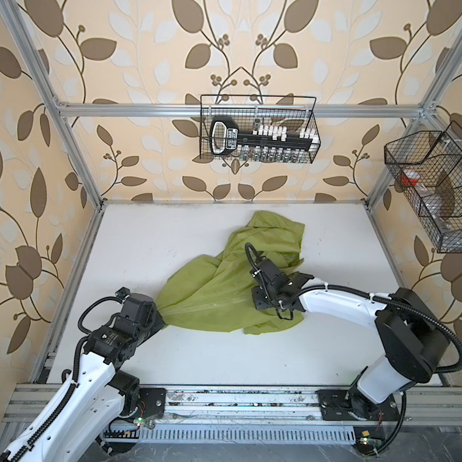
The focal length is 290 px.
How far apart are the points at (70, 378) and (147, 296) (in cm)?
22.0
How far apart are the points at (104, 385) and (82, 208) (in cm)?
81.7
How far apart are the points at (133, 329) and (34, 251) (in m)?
0.48
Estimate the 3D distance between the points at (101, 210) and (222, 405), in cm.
89.8
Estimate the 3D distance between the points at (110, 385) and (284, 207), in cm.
90.5
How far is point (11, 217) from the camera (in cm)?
76.3
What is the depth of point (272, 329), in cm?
85.4
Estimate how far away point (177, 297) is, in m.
0.86
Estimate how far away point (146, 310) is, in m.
0.64
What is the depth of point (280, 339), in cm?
85.2
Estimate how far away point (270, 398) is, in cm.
77.2
